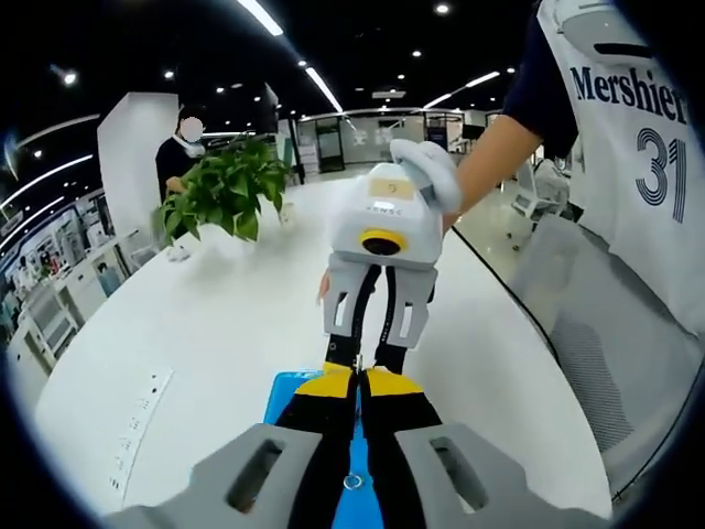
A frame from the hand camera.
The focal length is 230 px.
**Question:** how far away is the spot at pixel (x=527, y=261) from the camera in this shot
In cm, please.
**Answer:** I'd estimate 33.7 cm.

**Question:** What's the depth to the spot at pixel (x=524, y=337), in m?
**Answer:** Around 0.263 m.

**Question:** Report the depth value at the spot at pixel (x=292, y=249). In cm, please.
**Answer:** The spot at pixel (x=292, y=249) sits about 61.4 cm away.

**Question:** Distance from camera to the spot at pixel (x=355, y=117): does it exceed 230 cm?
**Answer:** Yes

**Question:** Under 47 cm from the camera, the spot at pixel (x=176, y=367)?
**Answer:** Yes

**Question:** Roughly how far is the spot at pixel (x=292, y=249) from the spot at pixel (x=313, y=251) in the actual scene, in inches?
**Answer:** Close to 2.7 in.

